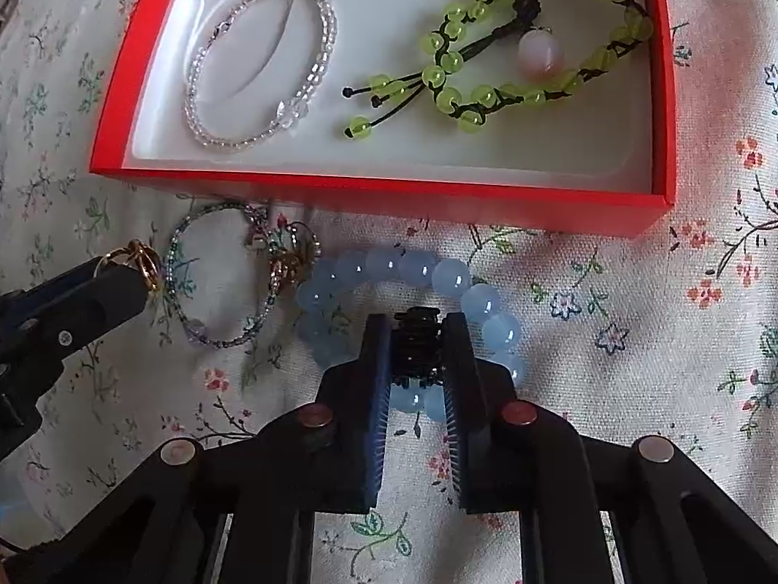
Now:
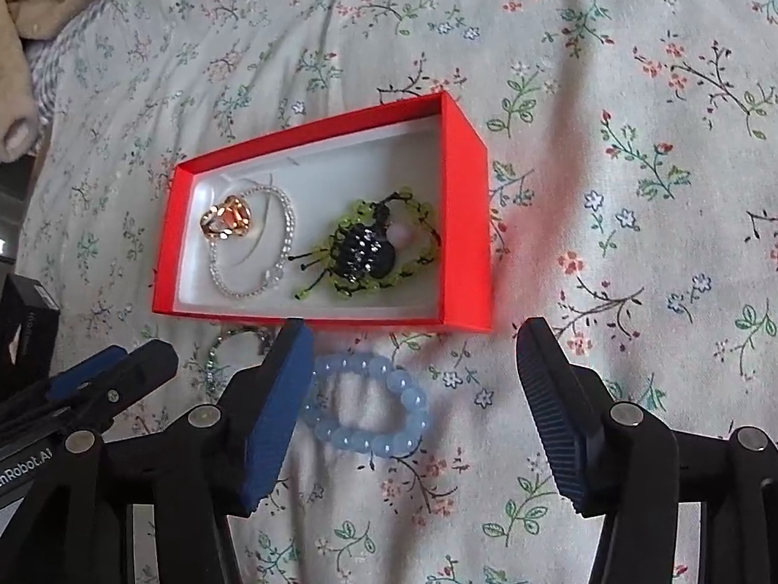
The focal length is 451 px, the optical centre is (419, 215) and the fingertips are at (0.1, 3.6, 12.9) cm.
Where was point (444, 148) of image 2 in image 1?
out of view
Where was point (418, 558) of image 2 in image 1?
[481, 571]
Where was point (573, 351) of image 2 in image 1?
[740, 280]
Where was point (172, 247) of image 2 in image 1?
[131, 78]
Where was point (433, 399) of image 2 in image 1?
[530, 334]
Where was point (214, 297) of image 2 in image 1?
[187, 149]
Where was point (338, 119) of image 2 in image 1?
out of view
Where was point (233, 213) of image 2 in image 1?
[231, 24]
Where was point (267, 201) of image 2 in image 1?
[289, 3]
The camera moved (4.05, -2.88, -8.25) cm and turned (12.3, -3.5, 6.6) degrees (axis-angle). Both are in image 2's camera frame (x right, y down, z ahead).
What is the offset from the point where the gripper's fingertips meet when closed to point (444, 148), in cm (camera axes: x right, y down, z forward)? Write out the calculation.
In image 1: out of view, so can't triangulate
Depth by eye ≈ 16.9 cm
Right of the camera = (x − centre x) × depth / focal length = (444 − 419) × 16.9 / 451 = 0.9 cm
Down from the camera = (y − centre y) × depth / focal length = (148 − 215) × 16.9 / 451 = -2.5 cm
Offset = (right, down, depth) − fingertips = (0.9, -2.5, 16.9) − (0.1, 3.6, 12.9) = (0.8, -6.1, 4.0) cm
If I closed now, would that point be between the fingertips? no
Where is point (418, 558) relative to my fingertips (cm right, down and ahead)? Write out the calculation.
In image 1: (481, 571)
Lens distortion: large, but it mostly cancels out here
With the camera's turn undone = (481, 571) rotated by (-12.3, 3.5, -6.6) degrees = (585, 757)
Disparity in y = 757 − 558 = 199 px
Pixels from centre = 757 − 215 = 542 px
Depth = (focal length × move down − pixels from centre × move ahead) / disparity = (451 × (-2.88) − 542 × (-8.25)) / 199 = (-1298.88 − (-4471.5)) / 199 = 3172.62 / 199 = 15.9 cm
Right of the camera ≈ -0.1 cm
Down from the camera ≈ 15.4 cm
Offset = (right, down, depth) − fingertips = (-0.1, 15.4, 15.9) − (0.1, 3.6, 12.9) = (-0.2, 11.8, 3.0) cm
If I closed now, would that point be between the fingertips? no
